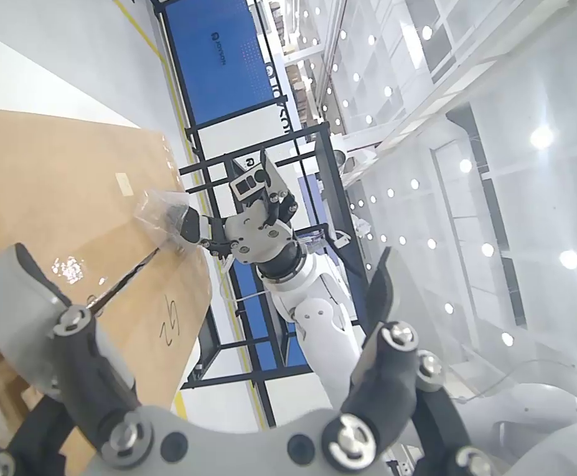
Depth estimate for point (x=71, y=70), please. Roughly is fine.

roughly 52 in

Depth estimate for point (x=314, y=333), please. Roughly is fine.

roughly 16 in

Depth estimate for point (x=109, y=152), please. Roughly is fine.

roughly 9 in

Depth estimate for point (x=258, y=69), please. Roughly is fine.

roughly 120 in

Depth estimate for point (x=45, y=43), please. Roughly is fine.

roughly 46 in

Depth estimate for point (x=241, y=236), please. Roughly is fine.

roughly 13 in

